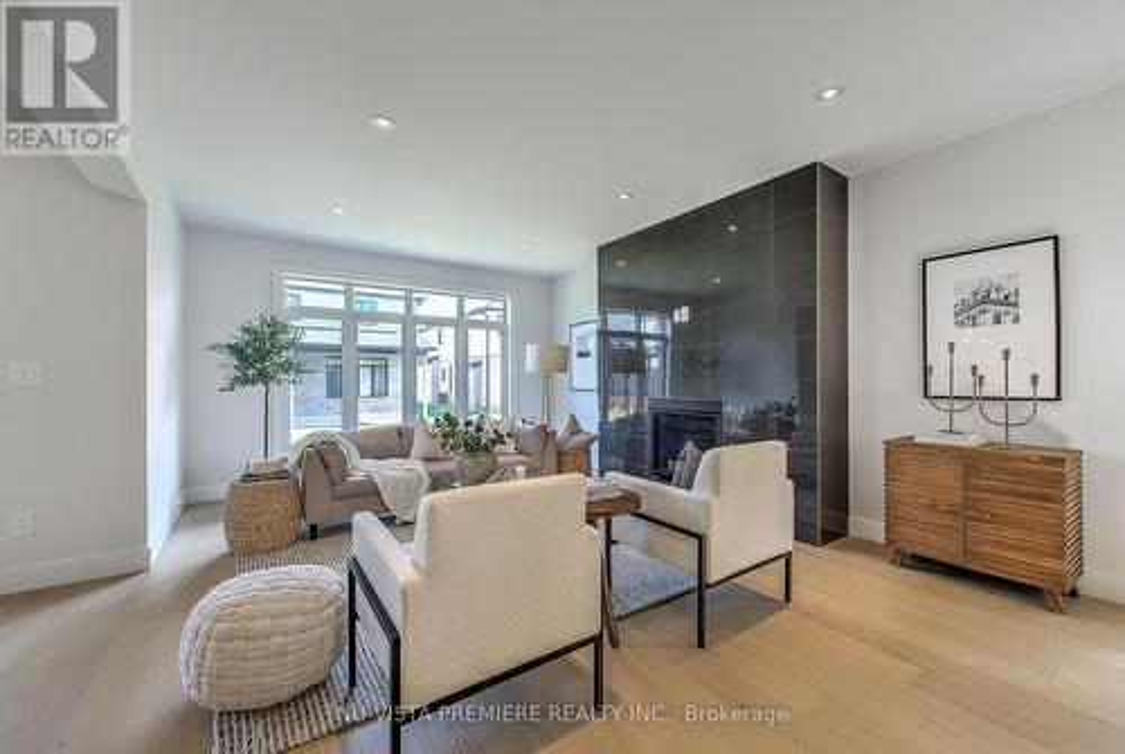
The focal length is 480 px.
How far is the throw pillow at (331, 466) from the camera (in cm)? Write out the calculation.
Edges: (323, 440), (344, 484)
Real span: about 36.6 cm
Apparent span = sqrt((344 - 323)^2 + (484 - 440)^2) = 49 px
Distance = focal length * real span / apparent span = 480 * 36.6 / 49 = 358.5 cm
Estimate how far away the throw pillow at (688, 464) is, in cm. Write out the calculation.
Edges: (693, 441), (678, 487)
Real span: about 26.0 cm
Apparent span = sqrt((693 - 678)^2 + (487 - 441)^2) = 48 px
Distance = focal length * real span / apparent span = 480 * 26.0 / 48 = 260.0 cm
